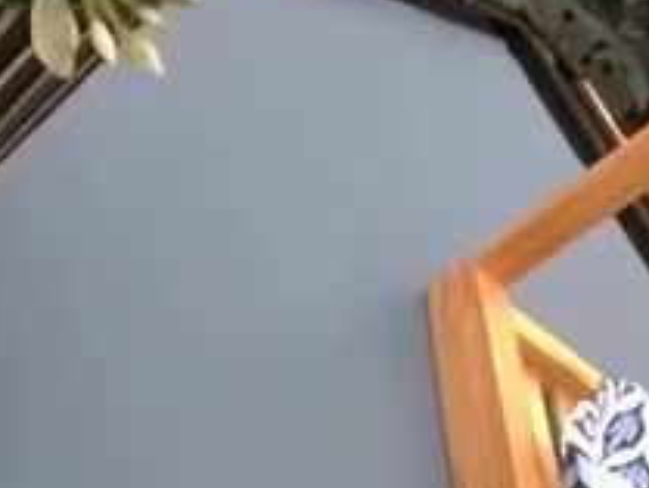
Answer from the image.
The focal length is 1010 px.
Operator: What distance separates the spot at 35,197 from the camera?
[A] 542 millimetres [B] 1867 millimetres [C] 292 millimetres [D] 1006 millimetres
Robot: C
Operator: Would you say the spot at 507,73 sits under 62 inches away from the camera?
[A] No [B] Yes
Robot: B
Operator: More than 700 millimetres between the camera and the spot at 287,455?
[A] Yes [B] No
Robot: B
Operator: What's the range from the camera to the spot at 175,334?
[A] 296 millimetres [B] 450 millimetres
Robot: A
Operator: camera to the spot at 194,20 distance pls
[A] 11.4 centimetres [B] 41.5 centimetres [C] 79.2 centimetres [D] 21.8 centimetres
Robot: B
